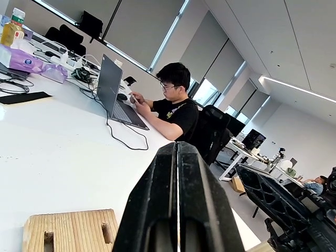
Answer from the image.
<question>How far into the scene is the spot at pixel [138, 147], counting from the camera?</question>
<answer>About 60.5 centimeters</answer>
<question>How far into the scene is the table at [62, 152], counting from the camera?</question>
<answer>About 37.5 centimeters</answer>
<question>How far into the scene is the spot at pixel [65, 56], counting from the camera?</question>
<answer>About 83.6 centimeters</answer>
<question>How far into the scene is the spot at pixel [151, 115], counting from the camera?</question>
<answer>About 92.3 centimeters</answer>
